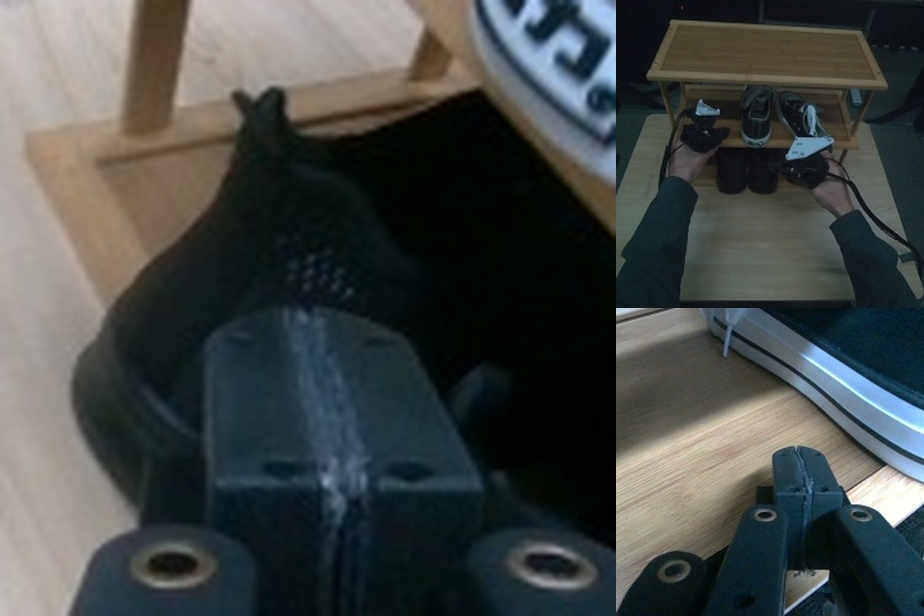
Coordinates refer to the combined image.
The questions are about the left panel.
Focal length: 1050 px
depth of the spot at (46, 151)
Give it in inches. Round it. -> 15
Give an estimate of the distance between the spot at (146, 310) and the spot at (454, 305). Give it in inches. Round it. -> 3
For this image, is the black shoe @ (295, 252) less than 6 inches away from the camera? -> No
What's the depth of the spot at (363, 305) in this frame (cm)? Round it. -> 24
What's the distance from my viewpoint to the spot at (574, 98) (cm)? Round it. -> 14
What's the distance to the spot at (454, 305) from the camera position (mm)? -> 235
